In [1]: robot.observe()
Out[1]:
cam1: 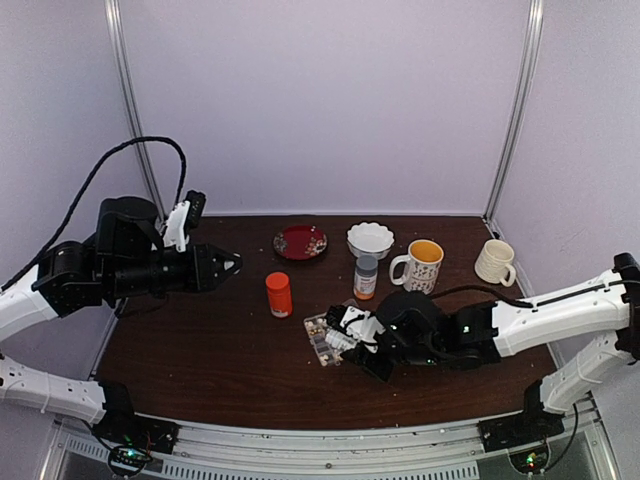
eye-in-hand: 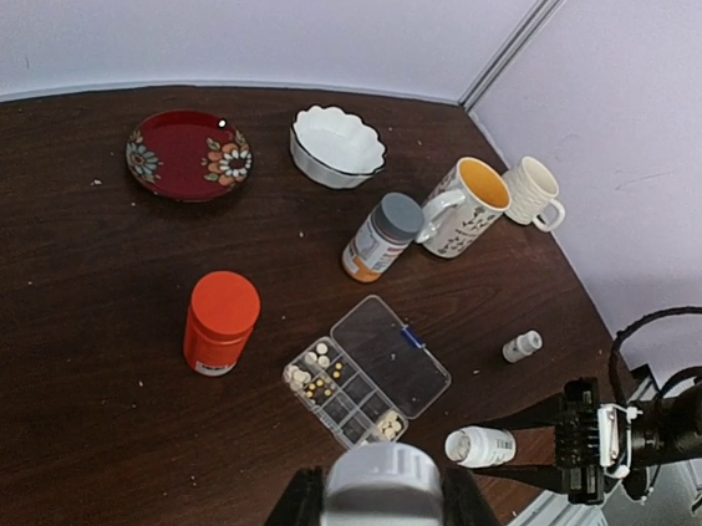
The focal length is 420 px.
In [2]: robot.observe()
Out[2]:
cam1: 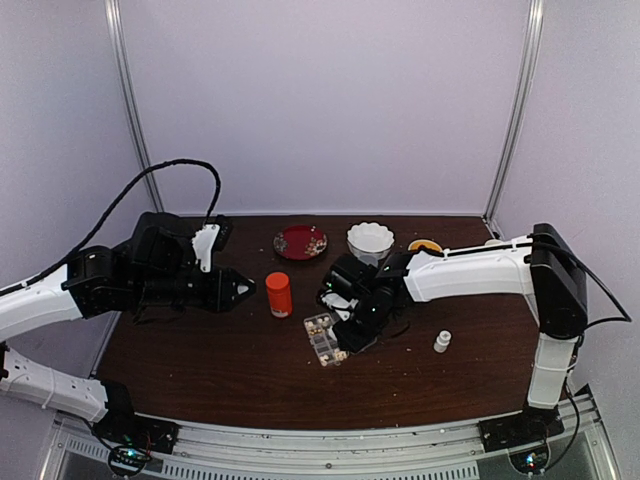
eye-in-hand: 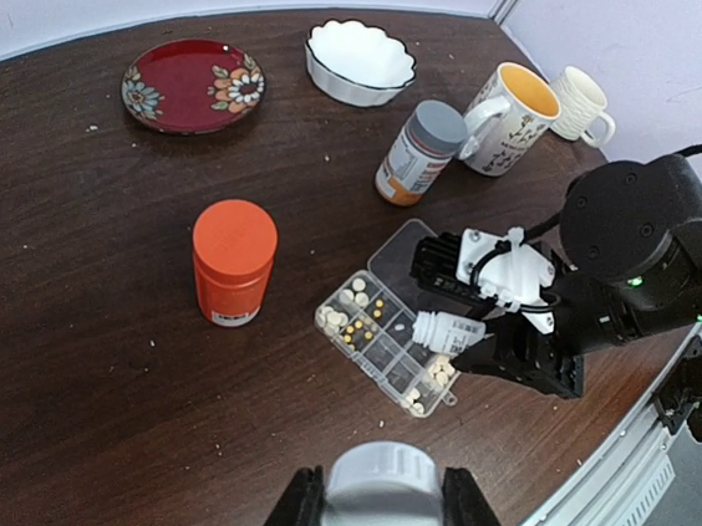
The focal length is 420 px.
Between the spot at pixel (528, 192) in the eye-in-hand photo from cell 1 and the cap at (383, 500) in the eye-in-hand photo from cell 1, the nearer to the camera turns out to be the cap at (383, 500) in the eye-in-hand photo from cell 1.
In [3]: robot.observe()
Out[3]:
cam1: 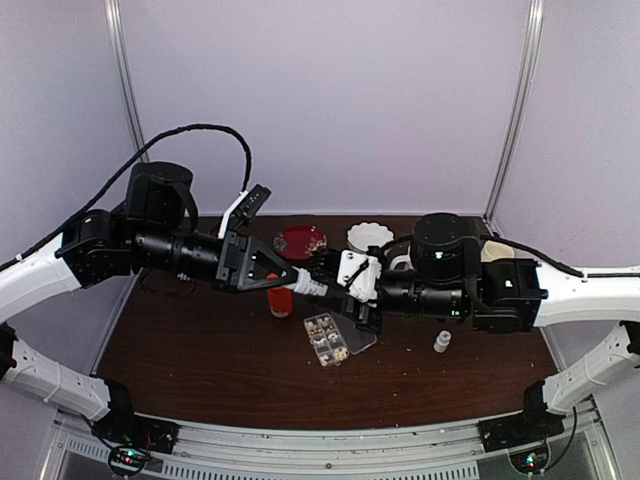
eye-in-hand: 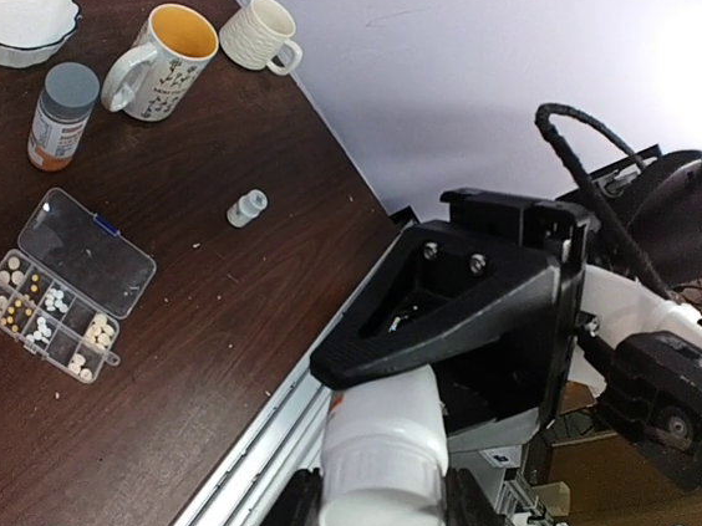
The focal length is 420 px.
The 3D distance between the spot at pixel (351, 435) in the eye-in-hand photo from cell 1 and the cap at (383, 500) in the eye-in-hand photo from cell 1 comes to 327 millimetres.
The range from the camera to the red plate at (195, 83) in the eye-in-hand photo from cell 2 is 416 millimetres.
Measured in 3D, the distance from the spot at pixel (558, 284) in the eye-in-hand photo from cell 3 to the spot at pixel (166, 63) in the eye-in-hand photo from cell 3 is 416 millimetres.
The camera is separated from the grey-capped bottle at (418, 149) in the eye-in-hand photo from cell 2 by 356 millimetres.
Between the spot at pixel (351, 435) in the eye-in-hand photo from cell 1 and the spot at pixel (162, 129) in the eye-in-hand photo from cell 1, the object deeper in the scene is the spot at pixel (162, 129) in the eye-in-hand photo from cell 1.
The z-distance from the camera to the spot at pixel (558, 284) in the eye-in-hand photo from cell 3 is 124 millimetres.
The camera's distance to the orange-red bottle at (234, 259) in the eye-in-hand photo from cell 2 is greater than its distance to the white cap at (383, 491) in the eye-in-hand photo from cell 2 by 161 millimetres.
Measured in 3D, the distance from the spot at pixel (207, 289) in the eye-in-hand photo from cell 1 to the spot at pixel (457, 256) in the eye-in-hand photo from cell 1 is 398 millimetres.
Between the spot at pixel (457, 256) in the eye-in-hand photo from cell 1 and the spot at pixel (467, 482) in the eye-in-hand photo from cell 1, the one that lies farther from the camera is the spot at pixel (457, 256) in the eye-in-hand photo from cell 1.
